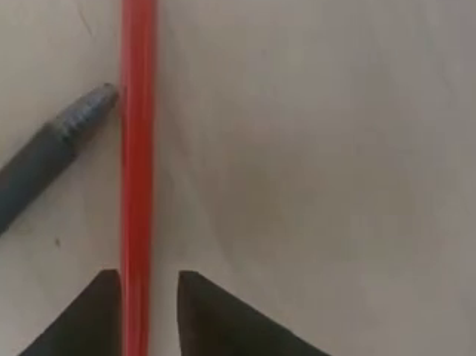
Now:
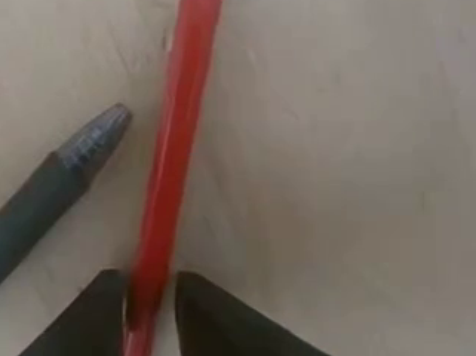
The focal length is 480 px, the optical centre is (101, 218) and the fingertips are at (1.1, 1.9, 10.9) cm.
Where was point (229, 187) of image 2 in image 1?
[188, 146]
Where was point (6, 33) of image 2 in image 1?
out of view
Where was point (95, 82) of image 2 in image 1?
[64, 47]
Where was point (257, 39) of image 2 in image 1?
[203, 11]
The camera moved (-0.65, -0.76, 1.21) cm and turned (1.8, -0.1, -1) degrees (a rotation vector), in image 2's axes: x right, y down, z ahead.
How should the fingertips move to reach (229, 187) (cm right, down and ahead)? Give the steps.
In image 1: (188, 146)
Lens distortion: small
Corrected for the turn = (188, 146) rotated by (-1.8, 0.1, 1) degrees = (190, 163)
Disparity in x = 190 − 229 = -39 px
Pixels from centre = 190 − 101 = 89 px
Depth = (focal length × move right − pixels from centre × move ahead) / disparity = (480 × (-0.65) − 89 × 1.21) / (-39) = (-312 − 107.69) / (-39) = -419.69 / (-39) = 10.8 cm
Right of the camera = (x − centre x) × depth / focal length = (229 − 101) × 10.8 / 480 = 2.9 cm
Down from the camera = (y − centre y) × depth / focal length = (187 − 218) × 10.8 / 480 = -0.7 cm
From the fingertips = (right, down, depth) − fingertips = (2.9, -0.7, 10.8) − (1.1, 1.9, 10.9) = (1.8, -2.6, -0.1) cm
Would the fingertips close on that exact spot? no
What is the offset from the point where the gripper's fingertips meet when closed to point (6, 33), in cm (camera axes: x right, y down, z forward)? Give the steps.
In image 1: out of view, so can't triangulate
Estimated depth ≈ 10.0 cm
Right of the camera = (x − centre x) × depth / focal length = (6 − 101) × 10.0 / 480 = -2.0 cm
Down from the camera = (y − centre y) × depth / focal length = (33 − 218) × 10.0 / 480 = -3.9 cm
From the fingertips = (right, down, depth) − fingertips = (-2.0, -3.9, 10.0) − (1.1, 1.9, 10.9) = (-3.1, -5.8, -0.9) cm
Would the fingertips close on that exact spot? no
